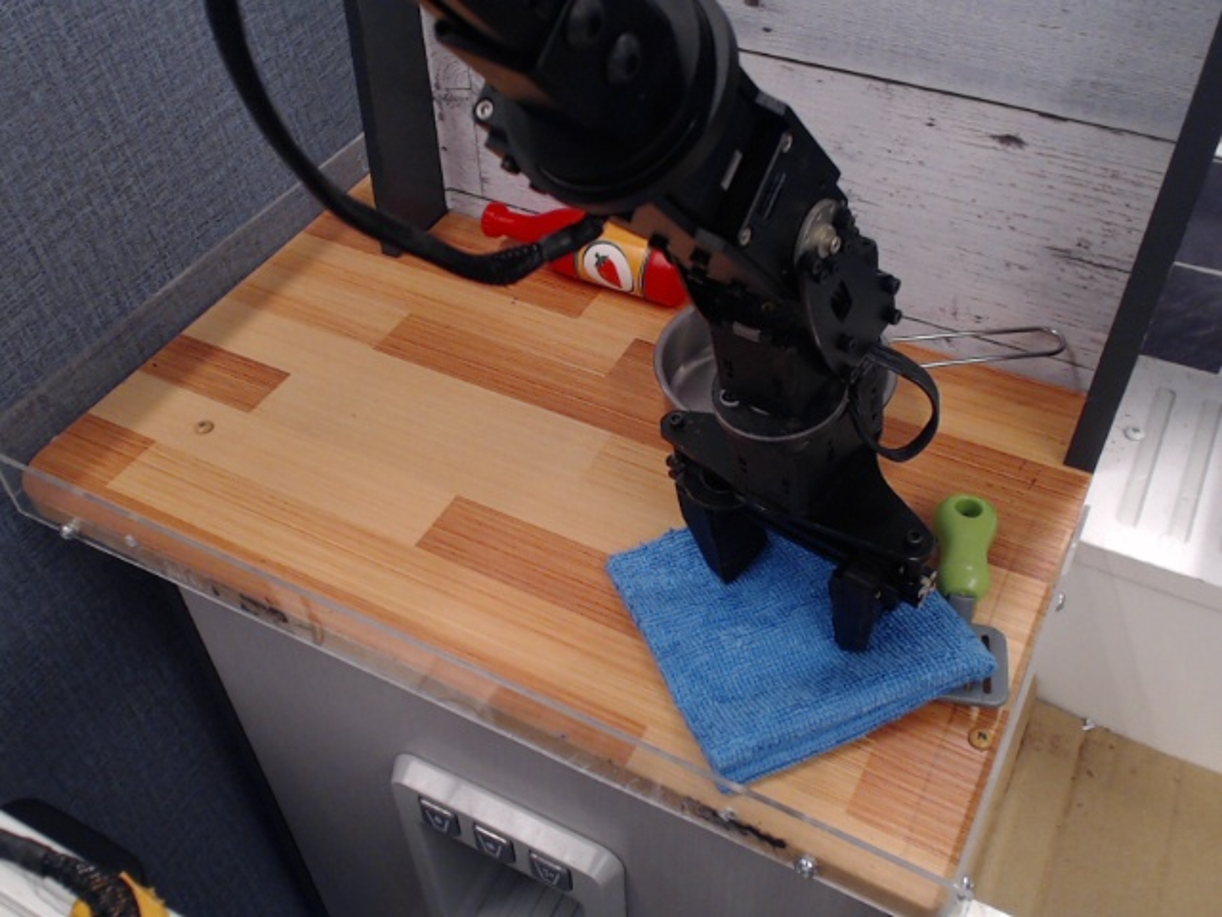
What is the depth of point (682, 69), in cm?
21.0
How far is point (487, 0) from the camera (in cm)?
17.8
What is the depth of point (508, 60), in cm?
19.0
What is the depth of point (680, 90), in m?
0.21
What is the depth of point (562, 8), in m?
0.19
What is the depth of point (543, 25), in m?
0.19
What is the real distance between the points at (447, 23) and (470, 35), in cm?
0.6
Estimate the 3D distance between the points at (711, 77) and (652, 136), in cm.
1.6
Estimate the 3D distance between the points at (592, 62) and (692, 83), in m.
0.02
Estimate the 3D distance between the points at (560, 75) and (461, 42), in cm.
1.9
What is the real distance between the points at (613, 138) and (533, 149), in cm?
2.0
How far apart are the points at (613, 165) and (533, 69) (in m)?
0.03
